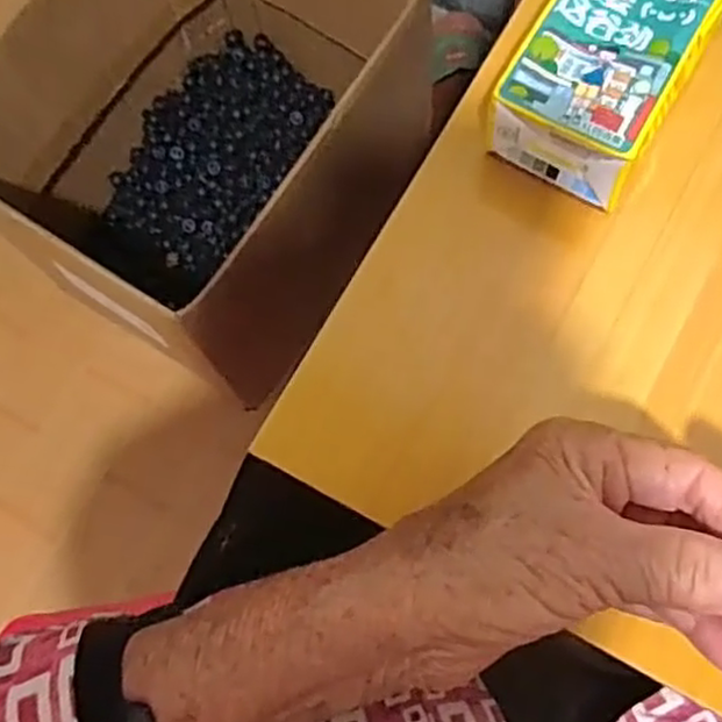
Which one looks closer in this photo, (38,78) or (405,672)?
(405,672)

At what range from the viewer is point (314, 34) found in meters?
0.87

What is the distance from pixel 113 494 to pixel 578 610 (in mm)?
708

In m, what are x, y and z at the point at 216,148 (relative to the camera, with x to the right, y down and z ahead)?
(-0.155, -0.230, 0.899)

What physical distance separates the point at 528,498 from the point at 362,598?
0.06m

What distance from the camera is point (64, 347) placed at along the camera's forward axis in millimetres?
926

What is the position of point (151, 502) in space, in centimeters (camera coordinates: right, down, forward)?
(-22.3, 15.4, 86.1)

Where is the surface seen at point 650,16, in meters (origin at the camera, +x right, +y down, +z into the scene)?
(0.120, -0.141, 0.330)

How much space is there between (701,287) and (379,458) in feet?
0.51

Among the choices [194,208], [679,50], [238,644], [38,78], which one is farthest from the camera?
[194,208]

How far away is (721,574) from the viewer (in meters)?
0.22

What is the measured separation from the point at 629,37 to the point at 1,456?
31.37 inches

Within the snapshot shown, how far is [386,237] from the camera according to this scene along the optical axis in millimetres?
347

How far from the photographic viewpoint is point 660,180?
1.153 ft

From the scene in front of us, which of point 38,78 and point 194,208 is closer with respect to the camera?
point 38,78

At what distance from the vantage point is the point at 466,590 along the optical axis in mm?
219

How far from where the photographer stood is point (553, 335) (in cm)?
33.2

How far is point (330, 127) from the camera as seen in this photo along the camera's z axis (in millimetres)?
635

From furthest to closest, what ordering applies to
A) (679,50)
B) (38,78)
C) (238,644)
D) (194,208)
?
(194,208)
(38,78)
(679,50)
(238,644)

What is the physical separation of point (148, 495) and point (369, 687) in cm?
66.2

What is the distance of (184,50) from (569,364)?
0.73 metres

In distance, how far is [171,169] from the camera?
906mm

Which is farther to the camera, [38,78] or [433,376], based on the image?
[38,78]
